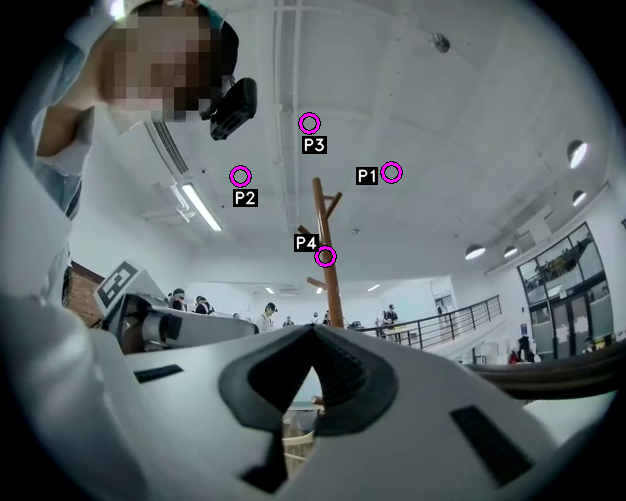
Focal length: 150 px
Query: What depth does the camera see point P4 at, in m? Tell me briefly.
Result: About 0.4 m.
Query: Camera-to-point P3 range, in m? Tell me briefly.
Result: Roughly 1.7 m from the viewpoint.
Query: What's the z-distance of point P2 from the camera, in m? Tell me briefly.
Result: 2.2 m, roughly.
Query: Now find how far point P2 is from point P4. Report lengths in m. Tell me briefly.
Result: Around 2.6 m, point to point.
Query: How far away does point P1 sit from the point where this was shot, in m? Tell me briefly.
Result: About 2.4 m from the camera.
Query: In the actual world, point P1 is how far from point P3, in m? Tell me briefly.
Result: 1.7 m
